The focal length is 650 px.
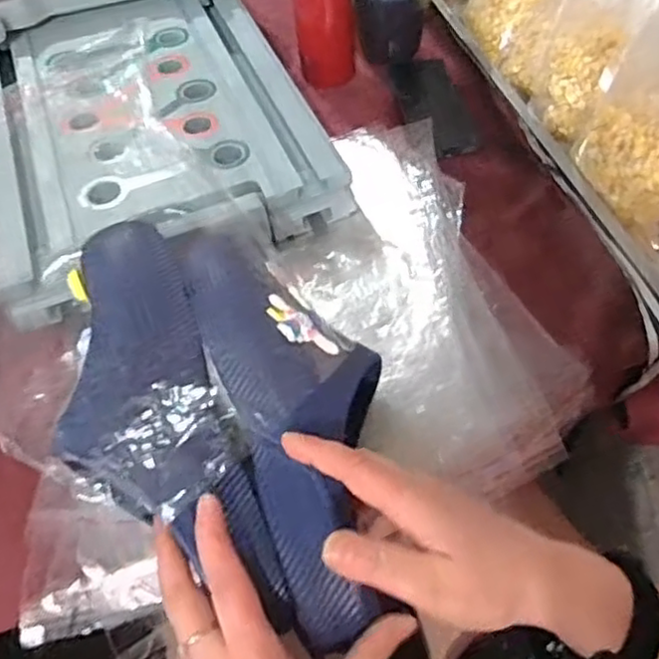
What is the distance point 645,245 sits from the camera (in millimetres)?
580

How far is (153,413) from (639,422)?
1090 mm

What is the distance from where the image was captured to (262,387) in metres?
0.438

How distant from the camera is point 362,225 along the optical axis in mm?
640

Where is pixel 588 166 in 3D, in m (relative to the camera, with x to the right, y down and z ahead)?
(0.247, -0.154, 0.579)

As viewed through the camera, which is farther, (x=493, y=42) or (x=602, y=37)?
(x=493, y=42)

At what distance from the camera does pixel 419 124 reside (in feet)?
2.180

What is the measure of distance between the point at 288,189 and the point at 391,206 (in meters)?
0.108

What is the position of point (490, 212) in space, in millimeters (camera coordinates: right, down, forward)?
(164, -119, 643)

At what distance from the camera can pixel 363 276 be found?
0.591 m

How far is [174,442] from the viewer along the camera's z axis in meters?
0.428

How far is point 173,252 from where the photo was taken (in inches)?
19.08

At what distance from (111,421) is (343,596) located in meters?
0.168

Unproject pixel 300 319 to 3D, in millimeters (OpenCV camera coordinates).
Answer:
(-17, -10, 465)

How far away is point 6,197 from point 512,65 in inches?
20.97

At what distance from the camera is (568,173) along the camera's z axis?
0.610 metres

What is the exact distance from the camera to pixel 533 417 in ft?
1.720

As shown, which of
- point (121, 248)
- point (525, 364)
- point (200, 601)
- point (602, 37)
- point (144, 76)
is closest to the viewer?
point (200, 601)

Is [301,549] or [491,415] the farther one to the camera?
[491,415]

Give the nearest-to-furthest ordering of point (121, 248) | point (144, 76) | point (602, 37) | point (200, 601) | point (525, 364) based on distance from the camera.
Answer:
point (200, 601) → point (121, 248) → point (525, 364) → point (602, 37) → point (144, 76)

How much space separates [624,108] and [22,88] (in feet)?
2.015

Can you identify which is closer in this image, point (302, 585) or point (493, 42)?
point (302, 585)

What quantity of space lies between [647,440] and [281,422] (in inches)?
41.33
